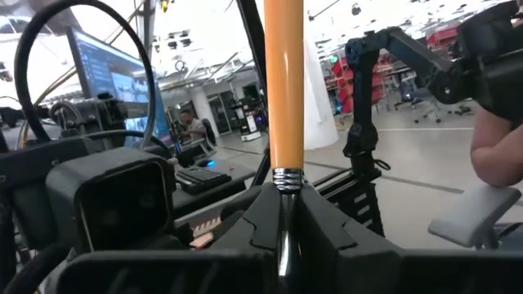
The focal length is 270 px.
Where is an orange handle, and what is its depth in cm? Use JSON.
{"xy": [285, 82], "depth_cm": 9.4}
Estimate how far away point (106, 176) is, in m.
0.135
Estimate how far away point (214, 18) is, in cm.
535.1
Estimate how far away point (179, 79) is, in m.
5.411
